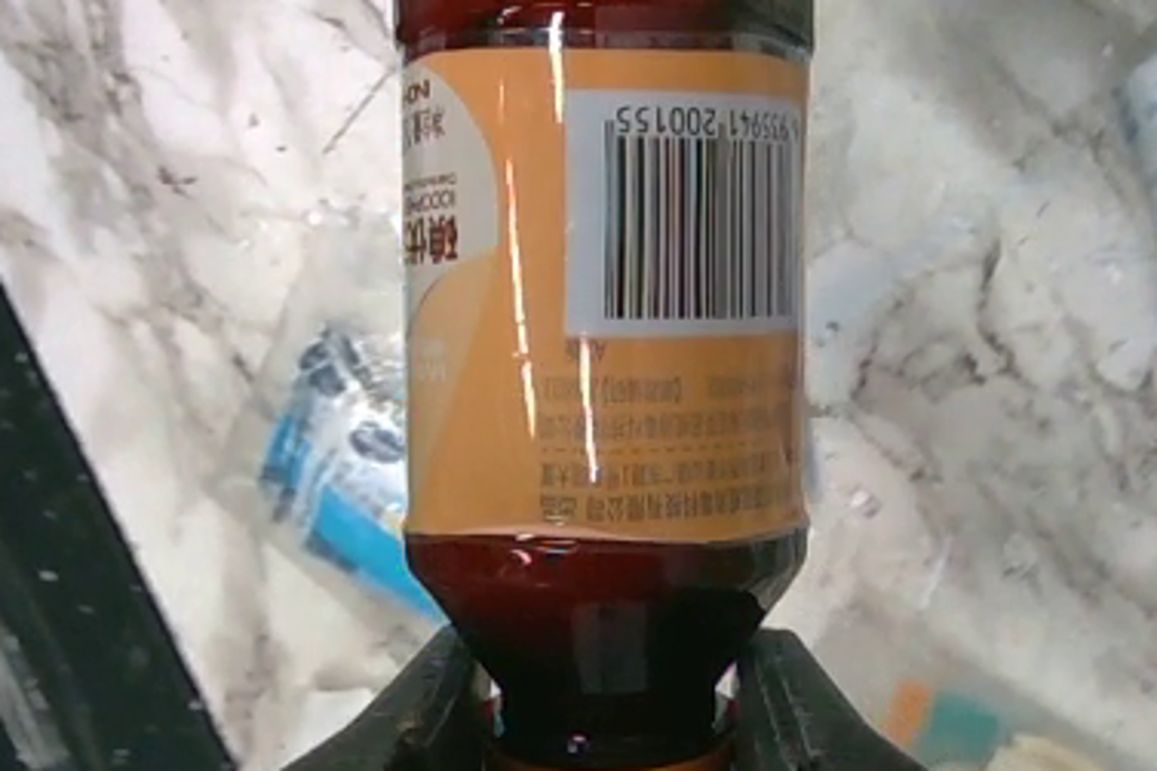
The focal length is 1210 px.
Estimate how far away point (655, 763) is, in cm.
12.7
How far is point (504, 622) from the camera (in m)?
0.12
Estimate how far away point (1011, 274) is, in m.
0.24
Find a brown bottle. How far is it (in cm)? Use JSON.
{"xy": [609, 75], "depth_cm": 11.1}
